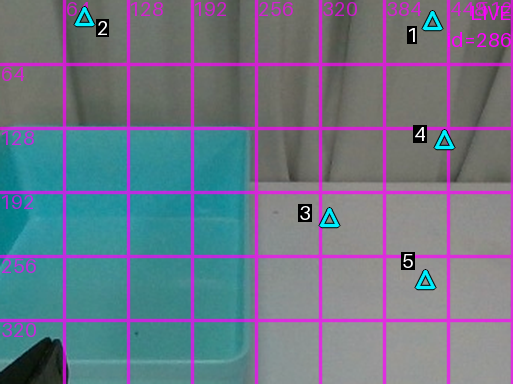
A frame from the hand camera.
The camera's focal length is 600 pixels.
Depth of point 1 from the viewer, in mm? 583 mm.
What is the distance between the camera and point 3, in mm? 647 mm.
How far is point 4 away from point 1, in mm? 132 mm.
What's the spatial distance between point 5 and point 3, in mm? 135 mm.
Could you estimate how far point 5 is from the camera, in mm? 548 mm.
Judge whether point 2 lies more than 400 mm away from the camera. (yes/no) Yes.
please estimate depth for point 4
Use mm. 651 mm.
